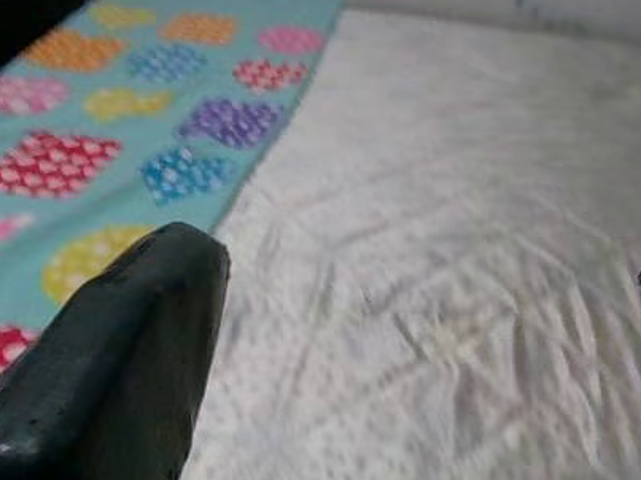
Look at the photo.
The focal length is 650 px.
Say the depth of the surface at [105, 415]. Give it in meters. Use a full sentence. In camera coordinates, the surface at [105, 415] has a depth of 0.063 m.
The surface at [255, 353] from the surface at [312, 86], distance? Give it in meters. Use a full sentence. distance from the surface at [255, 353] to the surface at [312, 86] is roughly 0.601 m
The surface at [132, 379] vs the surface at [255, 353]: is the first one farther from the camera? no
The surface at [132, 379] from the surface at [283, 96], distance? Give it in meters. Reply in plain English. Straight-line distance, the surface at [132, 379] to the surface at [283, 96]: 1.035 m.
